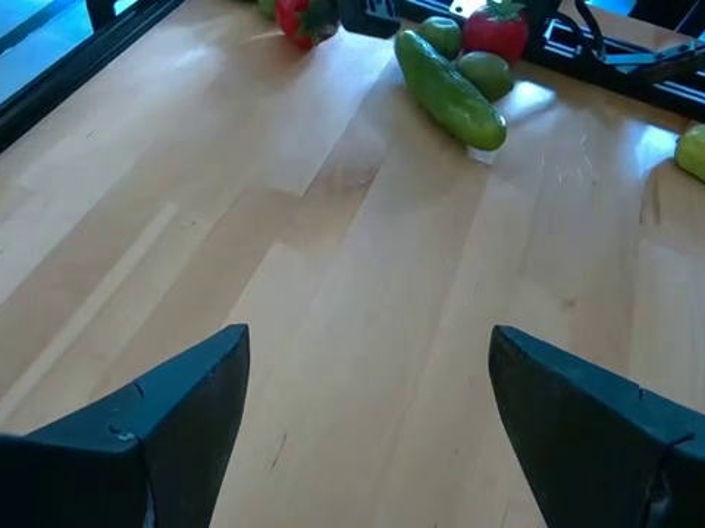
Query: Which is the more distant of the spot at column 526, row 324 and the spot at column 688, row 68?
Result: spot at column 688, row 68
Query: Which is the more distant of the spot at column 185, row 433 and the spot at column 334, row 420?
Result: spot at column 334, row 420
Query: Which is the more distant of the spot at column 59, row 317 and the spot at column 65, row 107?
Result: spot at column 65, row 107
Query: How far away from the viewer does the spot at column 74, row 147 sit, in centimeters?
Result: 39.5
Query: I'd like to know the distance between the spot at column 526, row 324 and the spot at column 74, row 147. I need it in centimeters.
Result: 40.0
